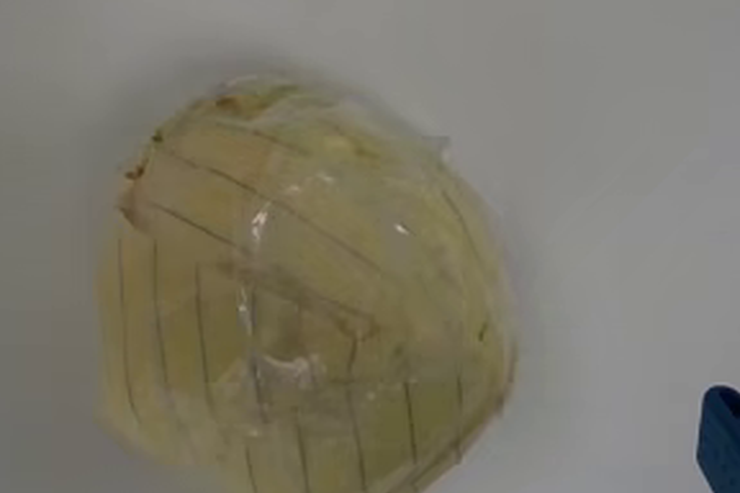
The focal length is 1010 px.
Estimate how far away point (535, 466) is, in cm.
19.4
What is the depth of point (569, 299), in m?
0.197
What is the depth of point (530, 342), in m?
0.195
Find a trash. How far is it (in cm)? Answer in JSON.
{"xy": [304, 296], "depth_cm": 13.2}
